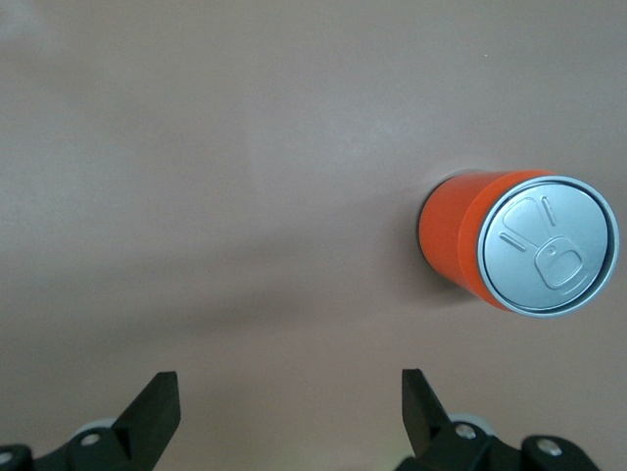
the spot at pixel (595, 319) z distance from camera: 660 millimeters.
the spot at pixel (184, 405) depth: 662 millimeters.
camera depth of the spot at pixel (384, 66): 591 millimeters.
